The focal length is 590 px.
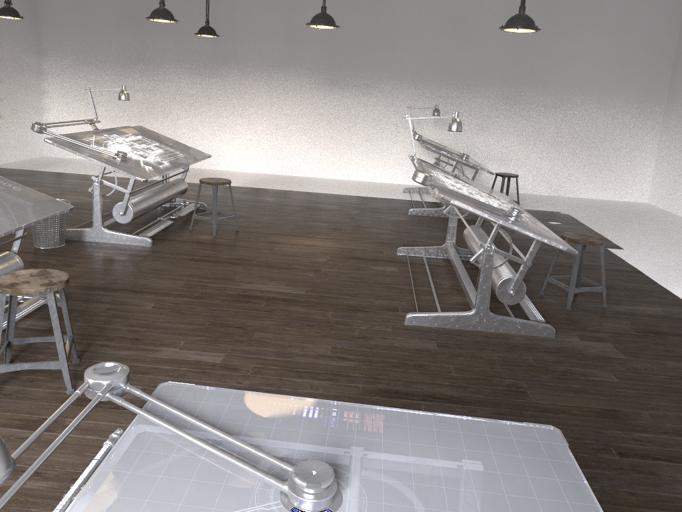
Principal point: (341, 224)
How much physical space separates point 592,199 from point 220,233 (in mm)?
6753

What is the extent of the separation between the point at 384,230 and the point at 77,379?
13.5 feet

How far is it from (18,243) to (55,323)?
1.21m

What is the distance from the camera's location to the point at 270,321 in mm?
3786

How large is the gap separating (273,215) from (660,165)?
6572 millimetres

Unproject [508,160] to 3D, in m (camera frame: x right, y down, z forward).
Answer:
(2.81, -1.09, 9.89)

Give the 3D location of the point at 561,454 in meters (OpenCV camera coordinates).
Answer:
(0.46, 0.48, 1.23)

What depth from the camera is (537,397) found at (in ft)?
10.0

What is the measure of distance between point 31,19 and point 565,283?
30.3 ft

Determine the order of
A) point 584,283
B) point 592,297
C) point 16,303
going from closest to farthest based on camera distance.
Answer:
point 16,303, point 592,297, point 584,283

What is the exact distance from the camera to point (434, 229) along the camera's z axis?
267 inches

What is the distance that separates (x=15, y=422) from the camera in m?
2.52

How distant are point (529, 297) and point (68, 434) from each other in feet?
13.4

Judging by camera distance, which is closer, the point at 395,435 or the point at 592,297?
the point at 395,435

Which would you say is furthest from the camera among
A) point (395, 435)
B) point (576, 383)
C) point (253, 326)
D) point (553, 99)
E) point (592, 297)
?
point (553, 99)

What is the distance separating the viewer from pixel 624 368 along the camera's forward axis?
11.4 ft

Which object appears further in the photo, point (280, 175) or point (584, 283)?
point (280, 175)

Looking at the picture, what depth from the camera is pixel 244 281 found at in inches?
178

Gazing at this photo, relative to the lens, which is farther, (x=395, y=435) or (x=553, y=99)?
(x=553, y=99)

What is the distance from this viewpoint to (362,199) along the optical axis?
834 cm

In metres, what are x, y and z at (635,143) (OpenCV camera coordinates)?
(4.84, -1.35, 9.70)

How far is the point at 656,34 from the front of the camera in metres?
9.32

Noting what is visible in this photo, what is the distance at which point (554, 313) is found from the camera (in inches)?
170
